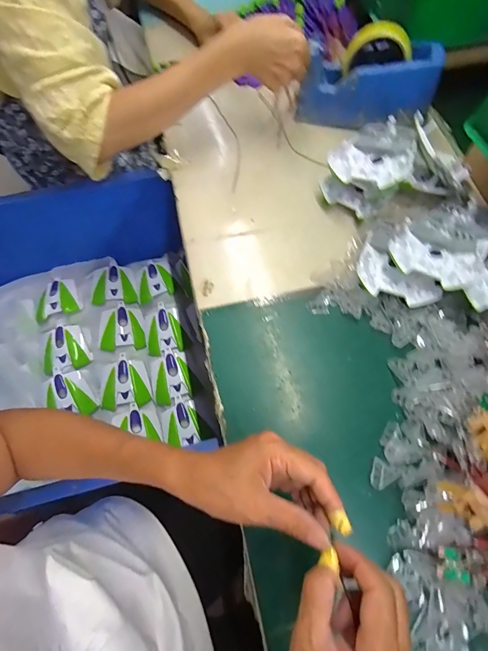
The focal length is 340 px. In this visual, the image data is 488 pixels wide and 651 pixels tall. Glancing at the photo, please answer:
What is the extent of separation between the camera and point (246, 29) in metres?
0.42

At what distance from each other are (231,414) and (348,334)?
0.17 metres

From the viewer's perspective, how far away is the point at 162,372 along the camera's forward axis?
2.130ft

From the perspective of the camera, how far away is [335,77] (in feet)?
1.69

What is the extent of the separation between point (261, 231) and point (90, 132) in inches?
10.09

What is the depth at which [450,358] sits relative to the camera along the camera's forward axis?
378 millimetres

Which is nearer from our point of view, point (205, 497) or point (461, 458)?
point (205, 497)

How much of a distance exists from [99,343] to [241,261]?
374mm

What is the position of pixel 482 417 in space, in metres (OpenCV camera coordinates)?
(0.226, 0.087, 0.319)

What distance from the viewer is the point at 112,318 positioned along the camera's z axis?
0.69 meters

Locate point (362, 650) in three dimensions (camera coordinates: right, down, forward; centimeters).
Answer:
(6.9, 18.8, 19.5)

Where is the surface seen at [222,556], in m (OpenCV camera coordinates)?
(-0.033, 0.357, 0.520)

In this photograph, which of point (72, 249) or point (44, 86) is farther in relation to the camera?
point (72, 249)

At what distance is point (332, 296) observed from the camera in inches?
16.95

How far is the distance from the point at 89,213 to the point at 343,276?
19.27 inches

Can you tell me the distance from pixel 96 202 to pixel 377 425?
1.939 ft

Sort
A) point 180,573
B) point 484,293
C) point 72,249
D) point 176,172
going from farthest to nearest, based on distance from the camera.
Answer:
point 72,249 > point 176,172 > point 180,573 > point 484,293

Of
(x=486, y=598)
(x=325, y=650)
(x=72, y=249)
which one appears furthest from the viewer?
(x=72, y=249)

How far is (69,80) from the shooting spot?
1.360 ft

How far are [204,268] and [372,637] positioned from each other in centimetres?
38.5

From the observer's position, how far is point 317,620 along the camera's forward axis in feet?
0.71

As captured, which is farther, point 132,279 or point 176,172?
point 132,279

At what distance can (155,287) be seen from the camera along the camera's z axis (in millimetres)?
720
